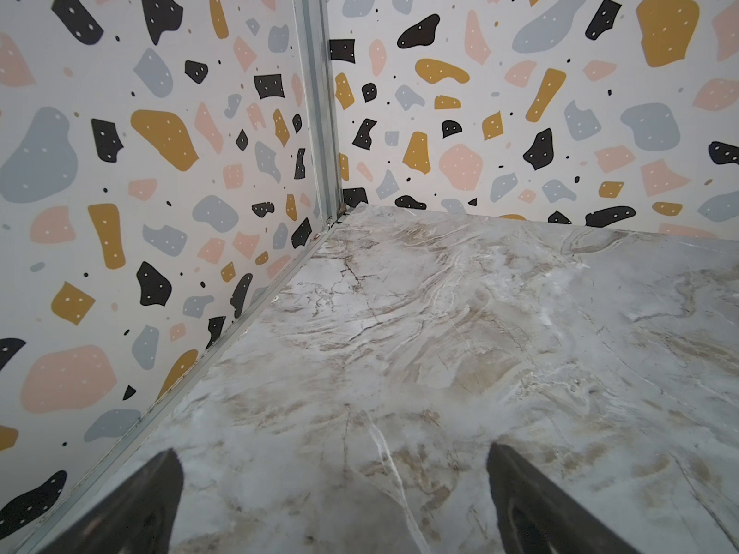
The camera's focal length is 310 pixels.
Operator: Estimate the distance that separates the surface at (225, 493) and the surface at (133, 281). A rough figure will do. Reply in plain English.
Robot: A string stretched from the surface at (225, 493) to the surface at (133, 281) would measure 7 in.
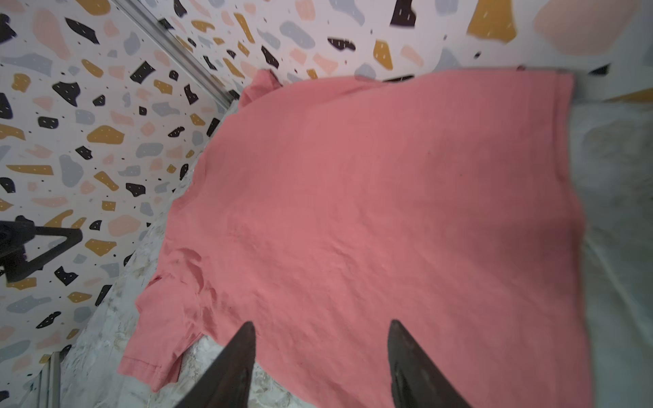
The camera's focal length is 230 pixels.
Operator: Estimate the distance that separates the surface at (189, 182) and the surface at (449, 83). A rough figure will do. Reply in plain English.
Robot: A string stretched from the surface at (189, 182) to the surface at (449, 83) would measure 22 in.
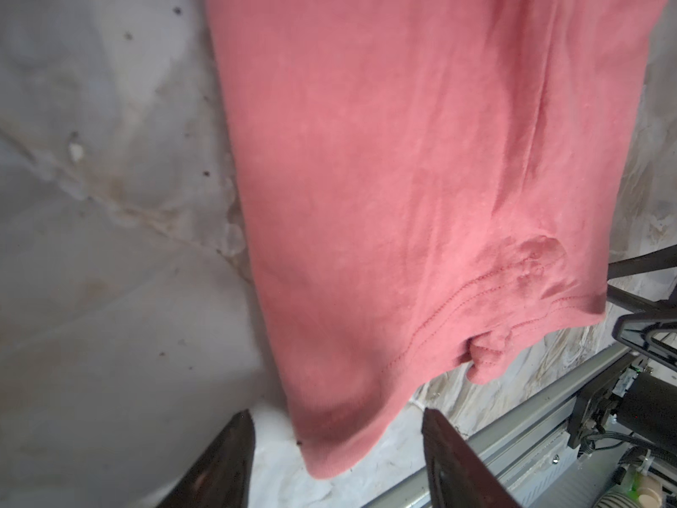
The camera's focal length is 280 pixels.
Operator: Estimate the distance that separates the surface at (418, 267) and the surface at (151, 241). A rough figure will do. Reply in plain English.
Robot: A string stretched from the surface at (418, 267) to the surface at (151, 241) would measure 3 in.
